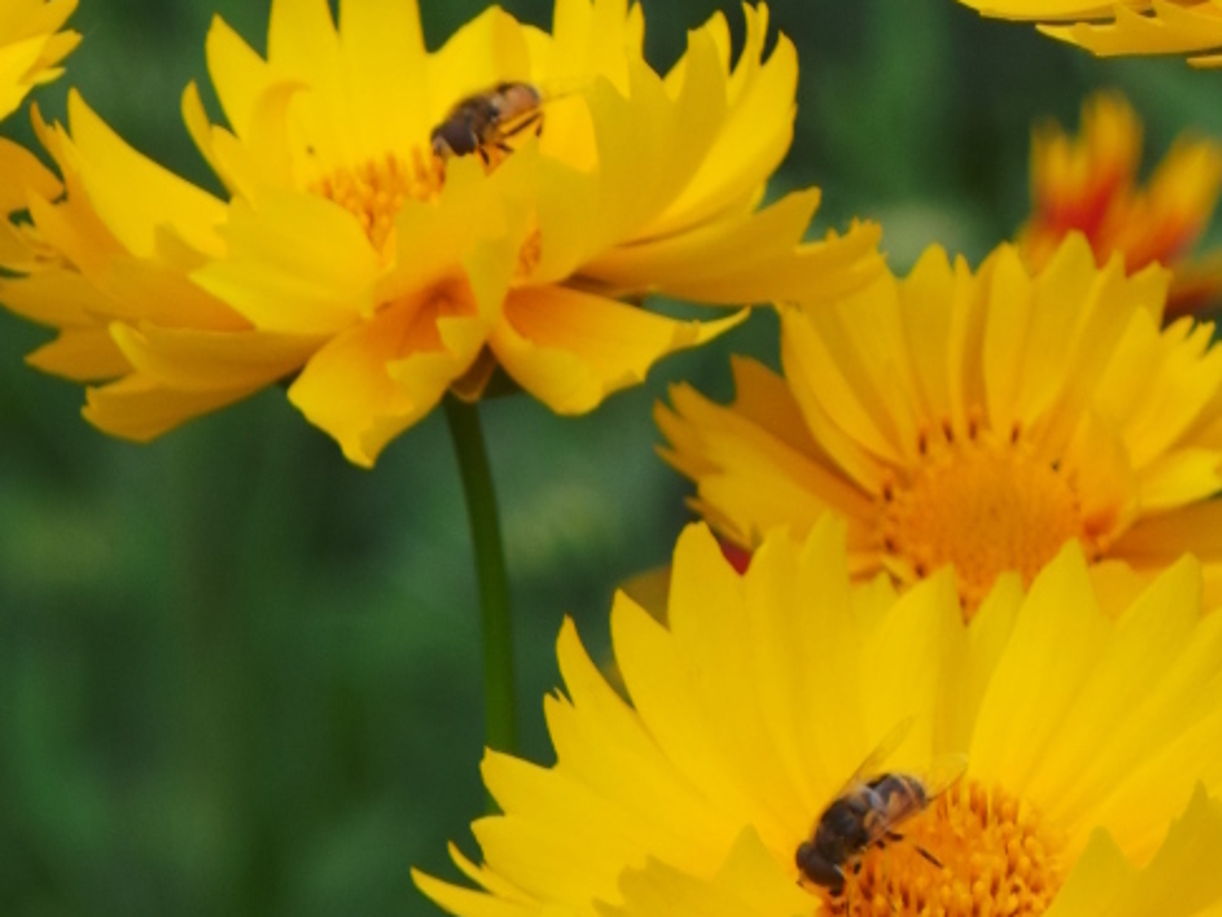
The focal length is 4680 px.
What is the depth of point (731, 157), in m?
0.269
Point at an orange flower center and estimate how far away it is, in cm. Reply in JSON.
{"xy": [948, 882], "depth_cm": 26.5}
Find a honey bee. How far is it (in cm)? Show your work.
Location: (867, 822)
Opposite edges: (799, 870), (961, 757)
Apparent span = √((961 - 799)² + (870 - 757)²) = 198 px
Real span ≈ 1.1 cm
Distance from the camera = focal length · real span / apparent span = 4680 · 1.1 / 198 = 26.0 cm
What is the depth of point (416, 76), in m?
0.304
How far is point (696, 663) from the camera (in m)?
0.259
